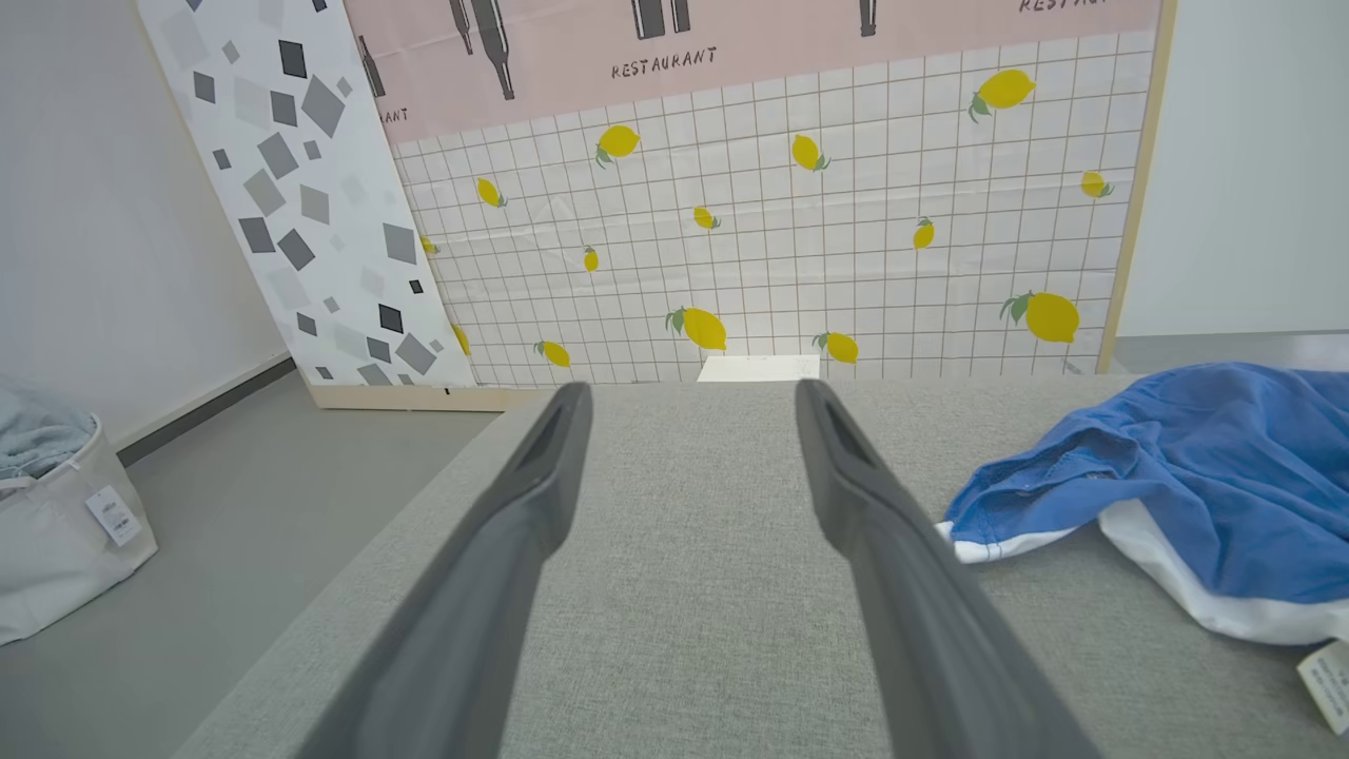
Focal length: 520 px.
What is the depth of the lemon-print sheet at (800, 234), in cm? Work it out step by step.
Actual size ≈ 122.6 cm
Opposite edges: (437, 272), (1128, 200)
Apparent size = √((1128 − 437)² + (272 − 200)²) = 695 px
Depth = focal length × actual size ÷ apparent size = 520 × 122.6 ÷ 695 = 91.7 cm
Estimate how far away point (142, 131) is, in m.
1.279
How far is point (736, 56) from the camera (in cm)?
78.2
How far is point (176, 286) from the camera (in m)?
1.397
